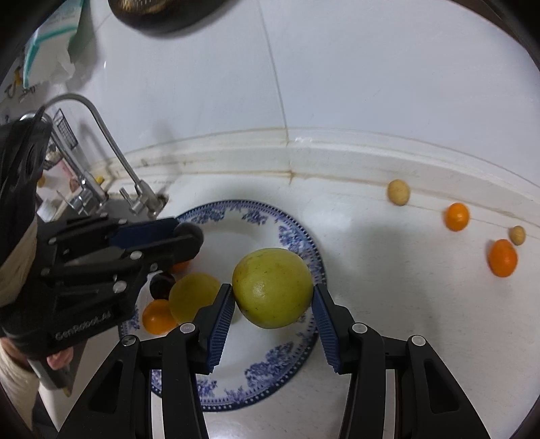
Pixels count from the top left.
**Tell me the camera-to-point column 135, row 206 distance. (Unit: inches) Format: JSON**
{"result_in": 10.6}

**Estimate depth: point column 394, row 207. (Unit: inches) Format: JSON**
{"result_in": 8.1}

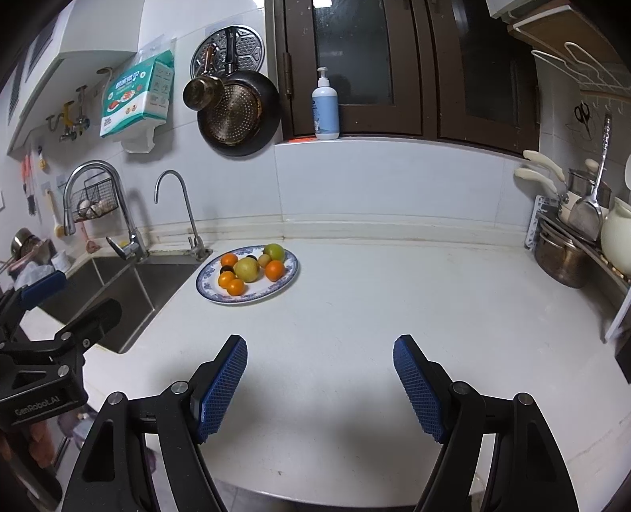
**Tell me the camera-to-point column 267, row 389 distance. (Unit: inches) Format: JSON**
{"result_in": 10.5}

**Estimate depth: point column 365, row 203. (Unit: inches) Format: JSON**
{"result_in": 23.2}

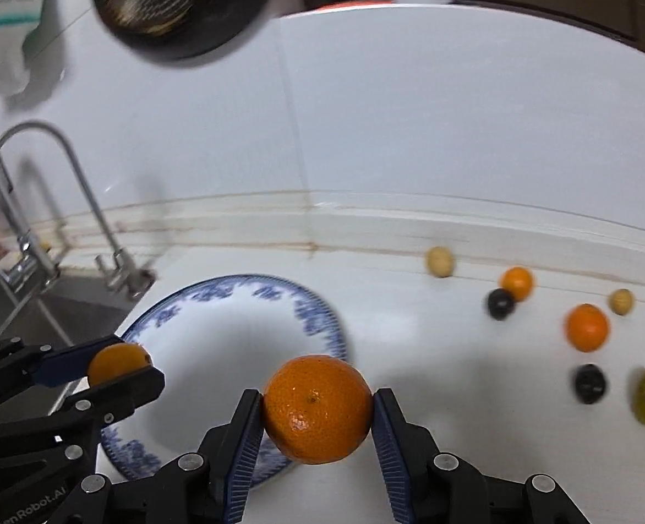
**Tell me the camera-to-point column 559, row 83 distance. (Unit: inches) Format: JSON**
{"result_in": 8.1}

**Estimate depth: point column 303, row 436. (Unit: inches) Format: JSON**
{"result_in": 3.8}

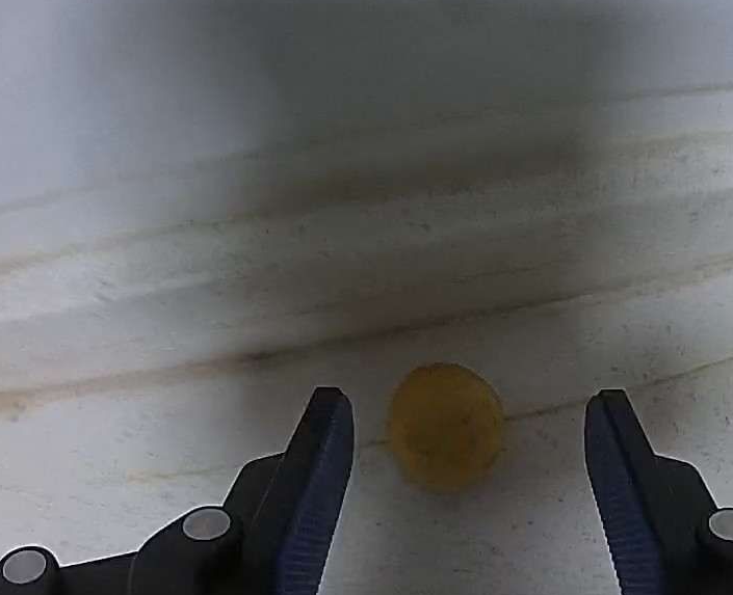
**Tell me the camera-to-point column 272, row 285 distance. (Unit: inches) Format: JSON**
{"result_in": 5.4}

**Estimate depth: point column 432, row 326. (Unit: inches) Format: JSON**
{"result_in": 6.5}

